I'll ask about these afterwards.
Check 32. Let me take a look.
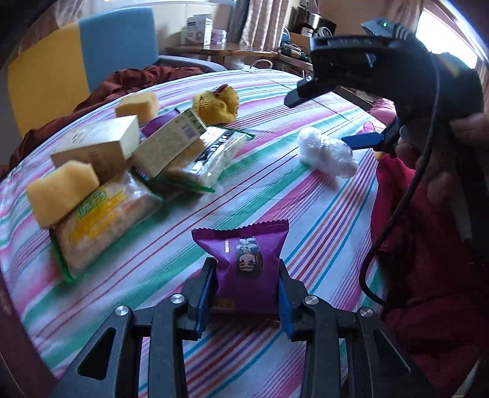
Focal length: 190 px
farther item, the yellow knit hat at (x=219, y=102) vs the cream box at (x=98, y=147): yellow knit hat
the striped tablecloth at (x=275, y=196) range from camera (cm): 17.7
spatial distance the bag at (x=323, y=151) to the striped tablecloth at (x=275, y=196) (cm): 7.9
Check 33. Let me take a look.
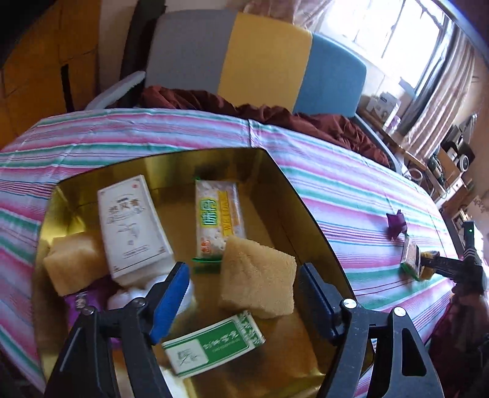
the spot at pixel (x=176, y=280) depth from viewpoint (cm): 9.4
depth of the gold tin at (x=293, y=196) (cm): 19.2
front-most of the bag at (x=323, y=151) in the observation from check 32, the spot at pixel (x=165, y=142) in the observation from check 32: spot at pixel (x=165, y=142) in the observation from check 32
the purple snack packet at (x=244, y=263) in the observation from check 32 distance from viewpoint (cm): 9.5
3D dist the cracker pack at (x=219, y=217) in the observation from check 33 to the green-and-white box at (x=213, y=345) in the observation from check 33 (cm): 12.2
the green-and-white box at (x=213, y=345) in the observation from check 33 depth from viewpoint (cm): 10.7
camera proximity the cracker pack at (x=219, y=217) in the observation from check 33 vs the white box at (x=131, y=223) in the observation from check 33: white box
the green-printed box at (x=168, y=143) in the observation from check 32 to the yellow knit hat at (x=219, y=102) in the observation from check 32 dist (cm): 11.7
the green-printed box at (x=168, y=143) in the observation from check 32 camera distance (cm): 14.8
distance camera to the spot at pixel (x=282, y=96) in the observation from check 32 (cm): 35.5
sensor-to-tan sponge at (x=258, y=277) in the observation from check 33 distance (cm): 13.9
